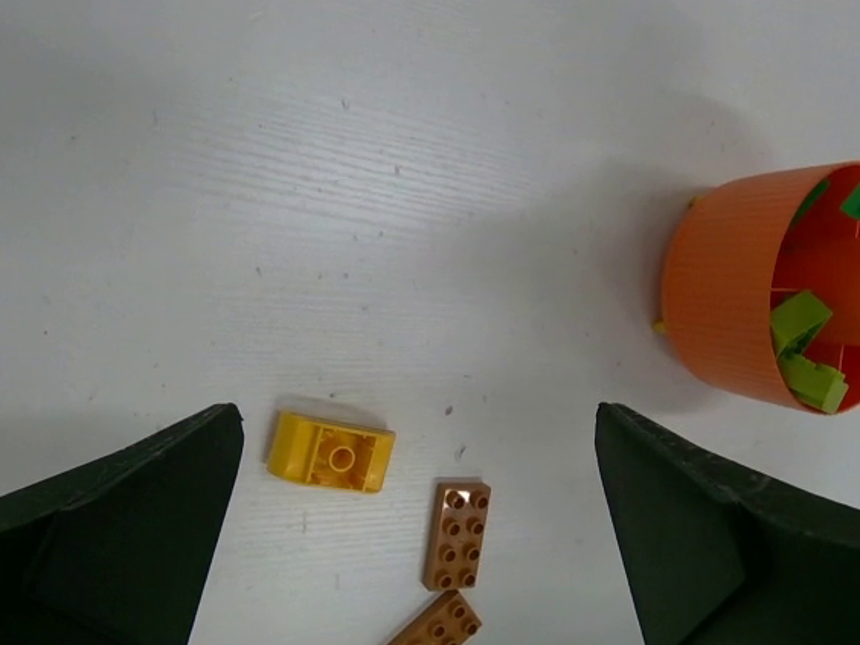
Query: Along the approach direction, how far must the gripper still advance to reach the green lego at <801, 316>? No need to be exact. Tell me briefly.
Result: 5 inches in the pointing direction.
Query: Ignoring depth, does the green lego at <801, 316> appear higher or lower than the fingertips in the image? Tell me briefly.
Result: In the image, the green lego at <801, 316> appears higher than the fingertips.
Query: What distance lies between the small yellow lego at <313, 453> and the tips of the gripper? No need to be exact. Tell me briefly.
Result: 6 inches from the fingertips.
